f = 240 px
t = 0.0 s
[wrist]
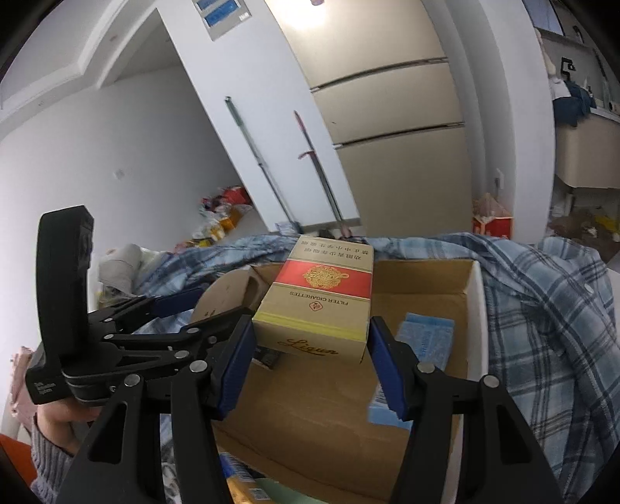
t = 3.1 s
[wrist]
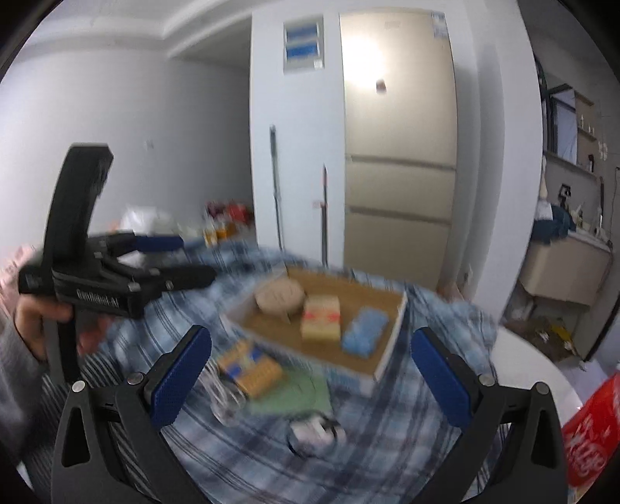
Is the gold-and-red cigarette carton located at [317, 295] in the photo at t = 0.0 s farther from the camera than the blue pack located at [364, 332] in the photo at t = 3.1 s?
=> no
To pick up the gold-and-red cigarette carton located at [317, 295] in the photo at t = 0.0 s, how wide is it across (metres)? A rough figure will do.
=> 0.06
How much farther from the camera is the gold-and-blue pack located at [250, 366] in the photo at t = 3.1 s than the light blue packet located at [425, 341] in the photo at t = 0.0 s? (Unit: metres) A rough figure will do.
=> 0.12
